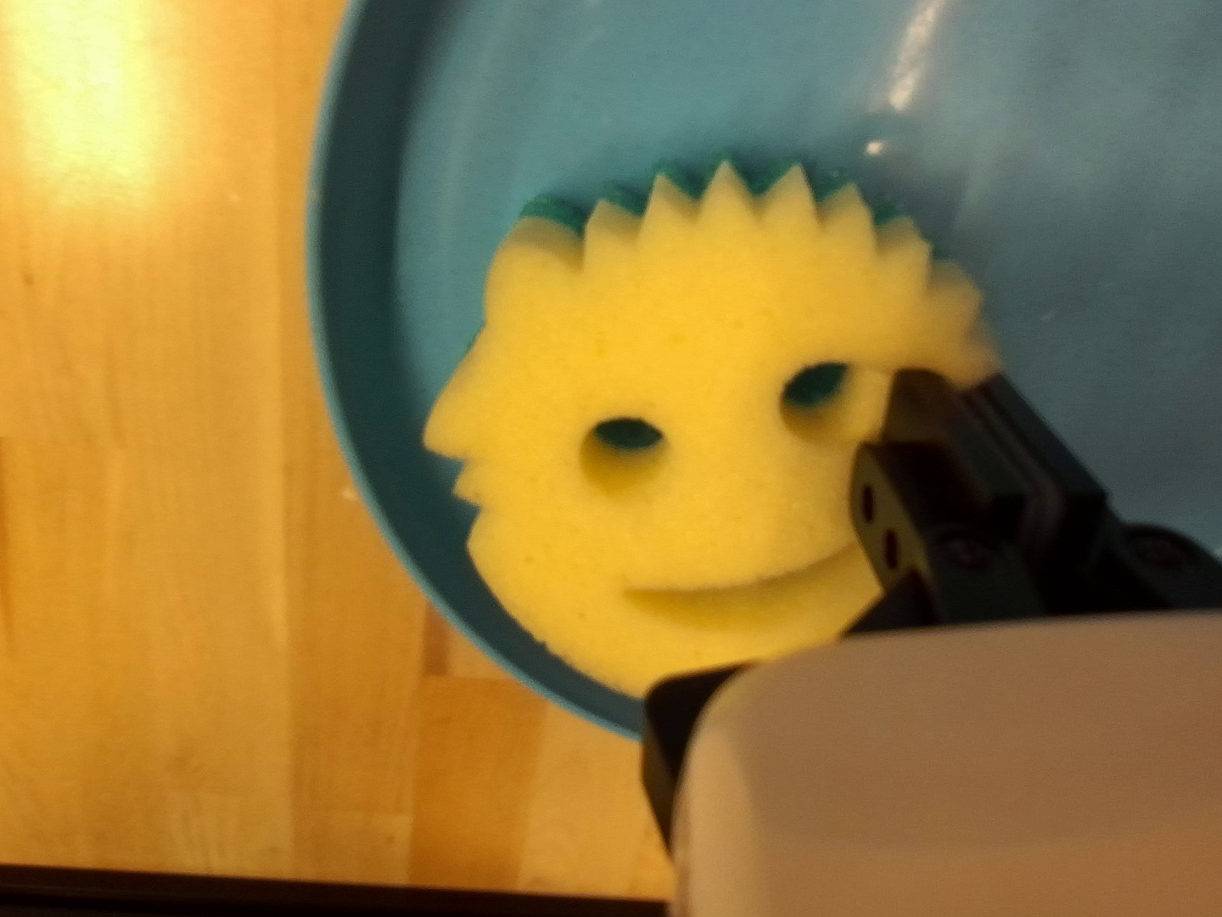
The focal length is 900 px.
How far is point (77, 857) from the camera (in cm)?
27.3
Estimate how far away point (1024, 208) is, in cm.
17.7
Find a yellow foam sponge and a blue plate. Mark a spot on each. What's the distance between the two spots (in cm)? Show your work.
Yellow foam sponge: pixel (660, 408), depth ≈ 15.3 cm
Blue plate: pixel (1135, 151), depth ≈ 17.2 cm
Gap in the image plane ≈ 10.5 cm
Depth gap = 17.2 − 15.3 = 1.9 cm
Distance = √(gap in the image plane² + depth gap²) = √(10.5² + 1.9²) = 10.7 cm
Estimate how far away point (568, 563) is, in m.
0.167
